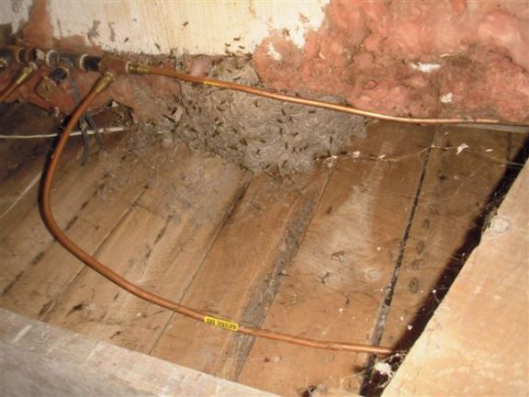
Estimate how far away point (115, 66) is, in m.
1.07
